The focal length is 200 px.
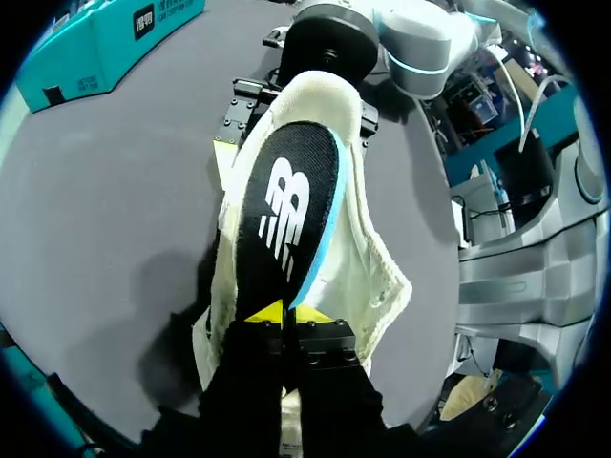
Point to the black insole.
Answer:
[287,211]

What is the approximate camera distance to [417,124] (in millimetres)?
346

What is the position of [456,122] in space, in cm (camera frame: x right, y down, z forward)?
(297.9, -199.3, 252.7)

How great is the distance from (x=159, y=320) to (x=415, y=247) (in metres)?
0.305

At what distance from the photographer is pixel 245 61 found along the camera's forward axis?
0.720ft

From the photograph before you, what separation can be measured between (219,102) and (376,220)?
0.765 feet

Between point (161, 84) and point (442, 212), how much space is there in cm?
48.2

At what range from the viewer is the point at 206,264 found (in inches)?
6.00

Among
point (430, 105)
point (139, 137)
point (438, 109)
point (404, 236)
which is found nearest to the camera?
point (139, 137)

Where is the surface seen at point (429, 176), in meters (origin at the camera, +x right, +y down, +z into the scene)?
(0.237, -0.095, 0.304)

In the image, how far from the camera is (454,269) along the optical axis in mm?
281

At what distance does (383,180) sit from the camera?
0.248m

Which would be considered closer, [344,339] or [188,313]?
[344,339]

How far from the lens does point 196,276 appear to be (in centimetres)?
14.7

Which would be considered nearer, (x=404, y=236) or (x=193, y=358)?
(x=193, y=358)

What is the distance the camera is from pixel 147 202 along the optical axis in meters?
0.143

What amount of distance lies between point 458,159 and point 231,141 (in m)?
2.712

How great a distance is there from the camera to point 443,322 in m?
0.244
